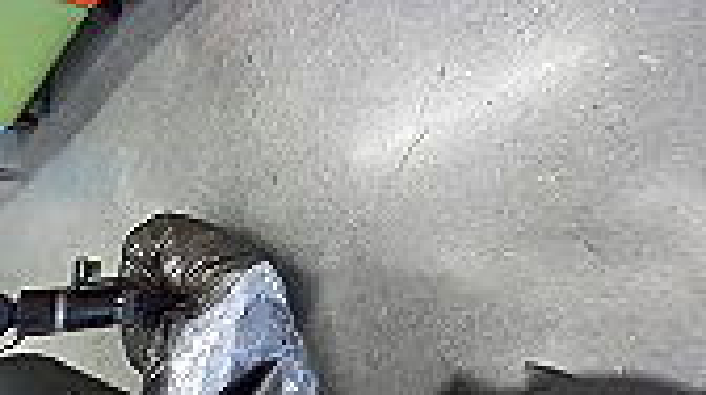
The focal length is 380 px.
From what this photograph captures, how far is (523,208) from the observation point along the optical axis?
1.399ft

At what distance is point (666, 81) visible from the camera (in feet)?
1.182

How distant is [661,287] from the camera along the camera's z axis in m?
0.355

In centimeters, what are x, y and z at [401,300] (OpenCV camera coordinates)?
(6.5, 13.7, 50.4)

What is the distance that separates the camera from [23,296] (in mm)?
502

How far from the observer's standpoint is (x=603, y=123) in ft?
1.271

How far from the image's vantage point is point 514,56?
439 mm

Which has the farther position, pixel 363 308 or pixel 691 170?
pixel 363 308

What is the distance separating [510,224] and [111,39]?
43.55 inches

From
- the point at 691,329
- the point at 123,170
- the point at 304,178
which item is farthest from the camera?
the point at 123,170

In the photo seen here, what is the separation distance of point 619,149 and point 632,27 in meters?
0.122

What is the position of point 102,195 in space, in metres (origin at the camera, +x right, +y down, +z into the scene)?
(-0.671, -0.005, 1.021)

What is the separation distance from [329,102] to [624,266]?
0.428 m

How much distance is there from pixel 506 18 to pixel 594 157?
19.1 cm

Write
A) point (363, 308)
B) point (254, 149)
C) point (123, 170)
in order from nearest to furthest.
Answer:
point (363, 308), point (254, 149), point (123, 170)

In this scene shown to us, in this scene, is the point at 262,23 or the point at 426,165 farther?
the point at 262,23

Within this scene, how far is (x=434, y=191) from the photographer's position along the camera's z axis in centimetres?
48.5

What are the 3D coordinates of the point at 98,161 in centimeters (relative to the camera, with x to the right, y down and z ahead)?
(-69.4, -9.8, 103.9)

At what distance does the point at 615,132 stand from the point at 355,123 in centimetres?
31.8

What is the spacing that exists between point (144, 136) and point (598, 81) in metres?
0.903

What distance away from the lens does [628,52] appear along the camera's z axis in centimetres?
37.8

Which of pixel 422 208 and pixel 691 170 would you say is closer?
pixel 691 170

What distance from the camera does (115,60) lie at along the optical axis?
99.8 cm
